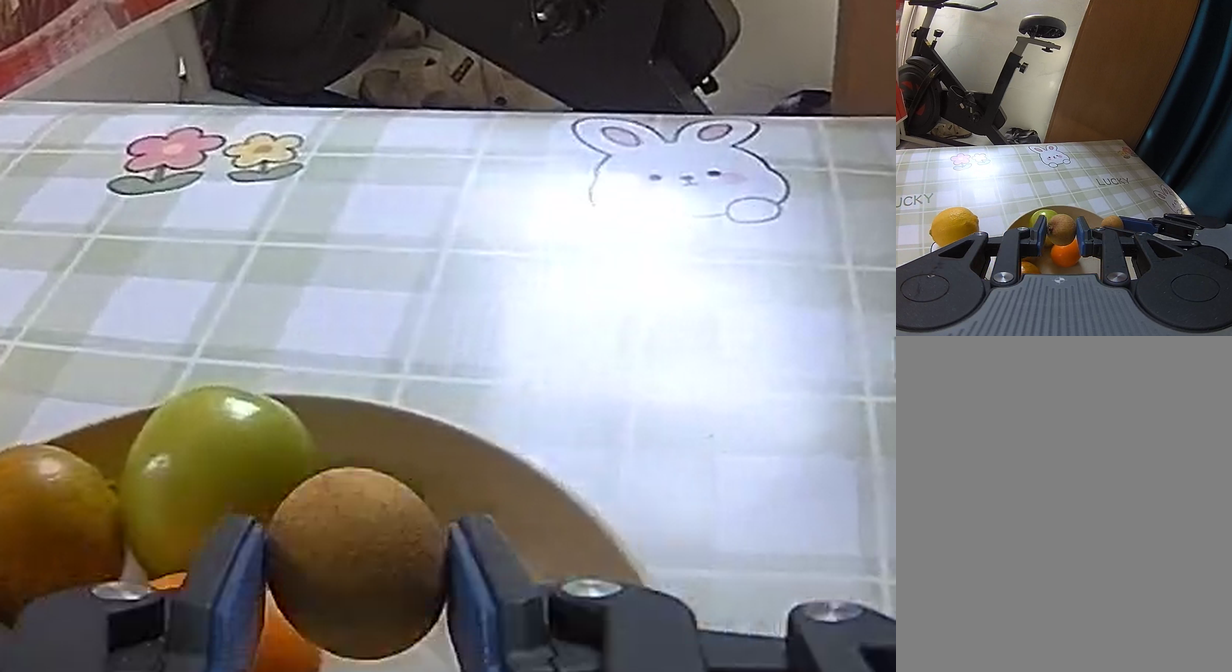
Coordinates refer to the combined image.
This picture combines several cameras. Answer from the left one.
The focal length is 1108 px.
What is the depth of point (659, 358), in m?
0.297
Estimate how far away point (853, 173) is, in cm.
35.8
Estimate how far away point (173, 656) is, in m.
0.092
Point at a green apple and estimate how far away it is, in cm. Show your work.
Position in the image: (219, 480)
Edge pixels: (124, 518), (291, 410)
Span in the image = sqrt((291 - 124)^2 + (518 - 410)^2) = 199 px
True span: about 4.4 cm
Distance from the camera = focal length * true span / span in the image = 1108 * 4.4 / 199 = 24.5 cm
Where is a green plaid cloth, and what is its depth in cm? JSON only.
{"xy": [799, 332], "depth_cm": 29.5}
